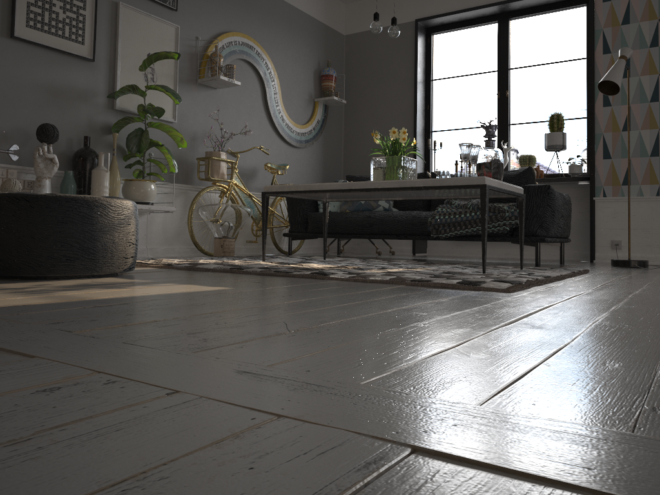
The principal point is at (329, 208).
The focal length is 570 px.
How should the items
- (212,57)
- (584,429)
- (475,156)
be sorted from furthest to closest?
(212,57) → (475,156) → (584,429)

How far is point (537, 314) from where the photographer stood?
4.95ft

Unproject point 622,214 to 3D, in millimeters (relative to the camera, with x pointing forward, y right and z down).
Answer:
(5138, 2640, 52)

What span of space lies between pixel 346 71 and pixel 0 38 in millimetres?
4058

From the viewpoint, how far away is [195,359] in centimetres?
87

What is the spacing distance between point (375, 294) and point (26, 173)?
2.74m

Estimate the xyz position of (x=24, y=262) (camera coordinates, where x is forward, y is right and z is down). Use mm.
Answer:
(2191, -1173, 208)

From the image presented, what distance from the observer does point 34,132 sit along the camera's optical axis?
3.69 m

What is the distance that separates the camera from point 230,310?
1.44 metres

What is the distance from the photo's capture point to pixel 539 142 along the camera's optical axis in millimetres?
35614

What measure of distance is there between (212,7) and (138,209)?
6.72 feet

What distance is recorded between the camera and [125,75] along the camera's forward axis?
4248mm

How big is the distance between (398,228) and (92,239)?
2620 millimetres

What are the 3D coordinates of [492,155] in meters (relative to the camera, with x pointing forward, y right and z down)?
(3.35, 0.95, -0.31)

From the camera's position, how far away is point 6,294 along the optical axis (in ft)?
5.63

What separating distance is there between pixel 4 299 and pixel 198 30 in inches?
148

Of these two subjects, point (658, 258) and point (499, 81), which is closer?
point (658, 258)

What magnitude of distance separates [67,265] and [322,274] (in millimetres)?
1059

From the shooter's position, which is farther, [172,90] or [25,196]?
[172,90]

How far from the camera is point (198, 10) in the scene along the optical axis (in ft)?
16.1

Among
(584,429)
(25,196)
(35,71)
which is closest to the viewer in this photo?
(584,429)

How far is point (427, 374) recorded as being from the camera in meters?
0.81

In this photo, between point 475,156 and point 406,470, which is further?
point 475,156
